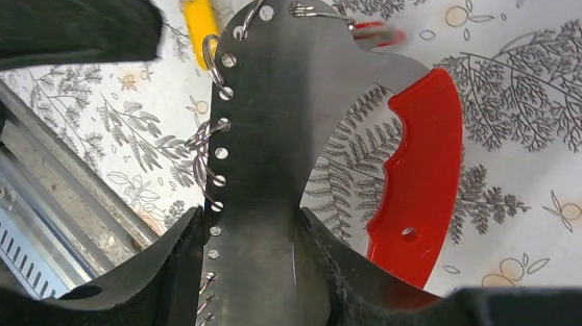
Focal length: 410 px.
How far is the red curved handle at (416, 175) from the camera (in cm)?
14.0
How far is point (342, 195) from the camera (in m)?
0.21
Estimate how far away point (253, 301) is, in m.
0.15
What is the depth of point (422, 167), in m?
0.14
